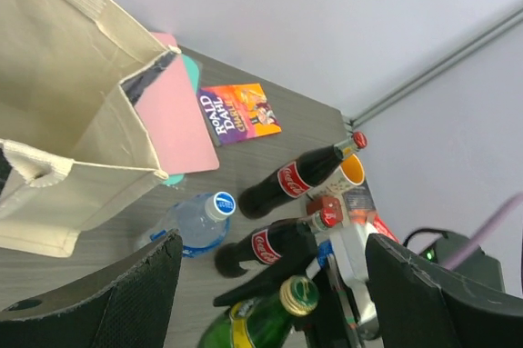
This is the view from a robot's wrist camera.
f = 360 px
fingertips to the canvas bag at (66,91) along approach axis ... 23.3 cm
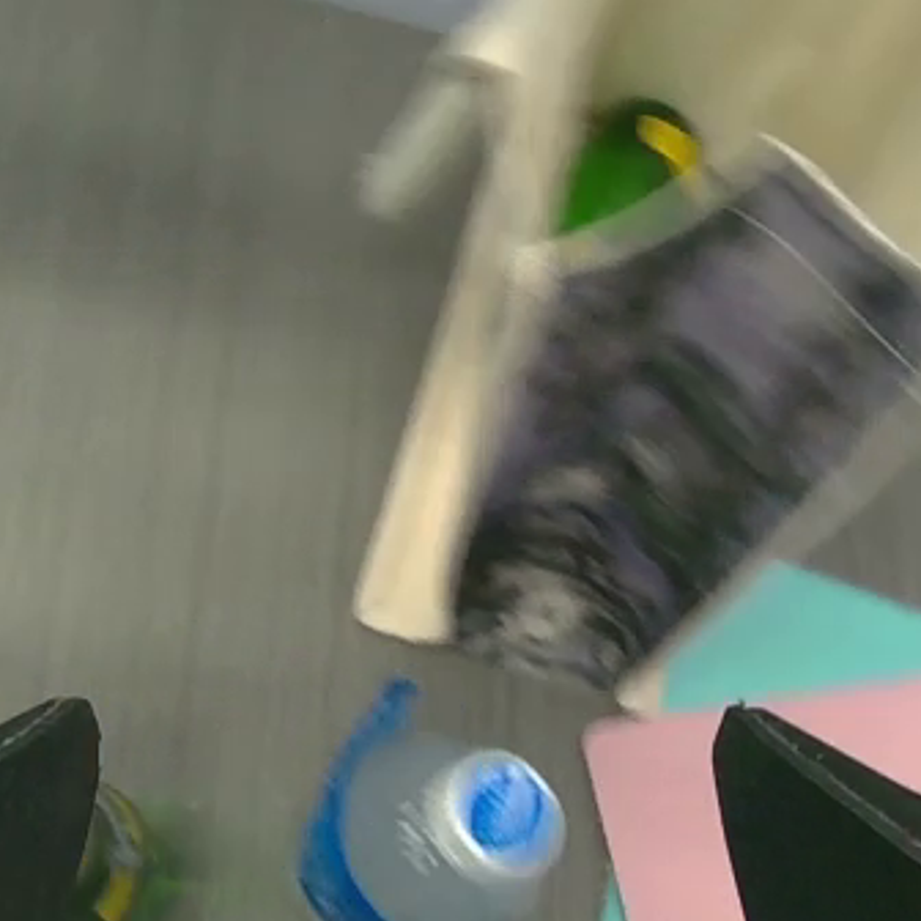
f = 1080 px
fingertips to the bag at (774,275) along approach axis ... 16.9 cm
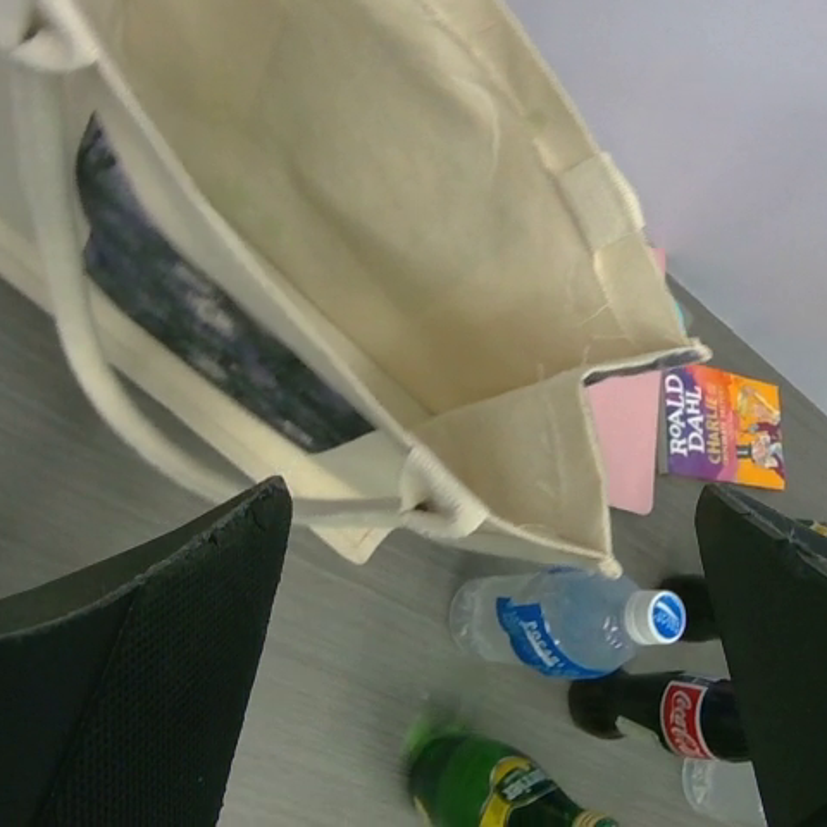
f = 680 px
fingertips to the bag at (341,224) along approach axis ... 30.5 cm
